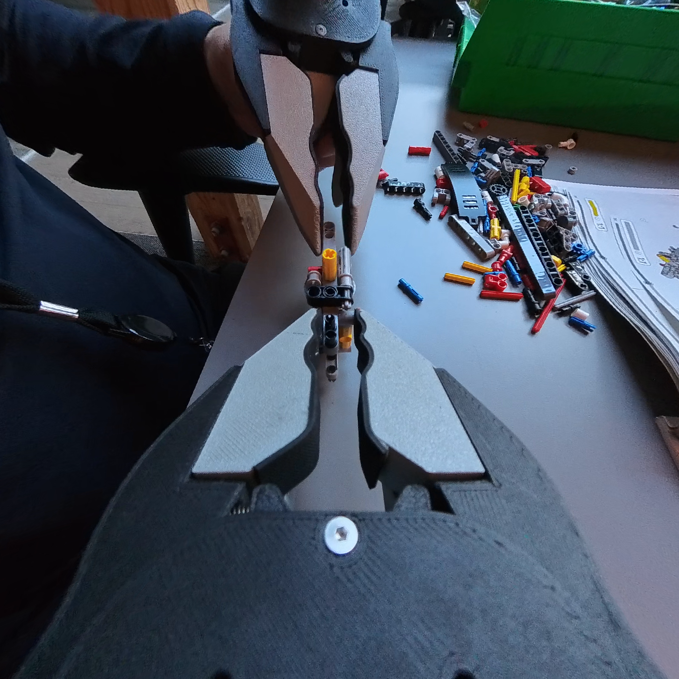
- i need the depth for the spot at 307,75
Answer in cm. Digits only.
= 17
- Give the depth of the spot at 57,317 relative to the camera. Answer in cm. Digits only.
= 15
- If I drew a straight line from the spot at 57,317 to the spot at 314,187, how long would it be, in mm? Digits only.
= 152
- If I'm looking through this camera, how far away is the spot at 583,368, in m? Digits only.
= 0.19
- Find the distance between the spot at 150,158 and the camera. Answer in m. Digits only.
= 0.30
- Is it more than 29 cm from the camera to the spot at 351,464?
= No.
